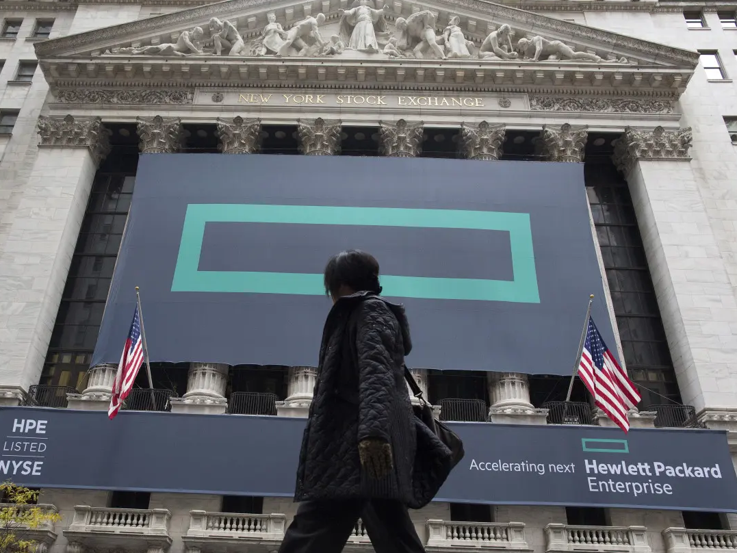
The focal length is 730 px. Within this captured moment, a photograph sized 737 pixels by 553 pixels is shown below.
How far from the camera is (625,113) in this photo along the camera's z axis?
3262 centimetres

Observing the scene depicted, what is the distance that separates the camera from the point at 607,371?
21934 mm

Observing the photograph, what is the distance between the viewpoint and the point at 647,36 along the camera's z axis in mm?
37226

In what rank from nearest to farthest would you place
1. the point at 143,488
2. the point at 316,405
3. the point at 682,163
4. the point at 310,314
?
the point at 316,405, the point at 143,488, the point at 310,314, the point at 682,163

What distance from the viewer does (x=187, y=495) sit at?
2296 cm

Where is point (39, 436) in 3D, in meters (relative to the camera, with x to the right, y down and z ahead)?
(-10.78, 5.26, 23.60)

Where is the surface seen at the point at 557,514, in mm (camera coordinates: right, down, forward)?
(5966, 7517, 23021)

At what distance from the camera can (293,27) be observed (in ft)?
112

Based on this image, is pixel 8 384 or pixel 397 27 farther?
pixel 397 27

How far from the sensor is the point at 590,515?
78.2ft

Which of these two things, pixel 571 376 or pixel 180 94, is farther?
pixel 180 94

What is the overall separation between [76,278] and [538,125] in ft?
68.5

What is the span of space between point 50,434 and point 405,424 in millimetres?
20835

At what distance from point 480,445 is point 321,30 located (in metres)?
21.8

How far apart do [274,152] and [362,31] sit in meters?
6.97

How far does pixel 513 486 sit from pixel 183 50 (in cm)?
2416

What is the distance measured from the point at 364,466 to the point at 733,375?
24204 millimetres

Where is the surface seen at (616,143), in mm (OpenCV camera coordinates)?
(11151, -5977, 32768)

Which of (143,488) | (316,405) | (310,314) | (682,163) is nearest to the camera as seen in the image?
(316,405)

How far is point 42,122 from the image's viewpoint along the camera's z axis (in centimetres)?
3186

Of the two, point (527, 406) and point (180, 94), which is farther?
point (180, 94)

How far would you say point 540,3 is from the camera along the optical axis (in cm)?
3796

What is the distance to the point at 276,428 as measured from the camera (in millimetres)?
23657
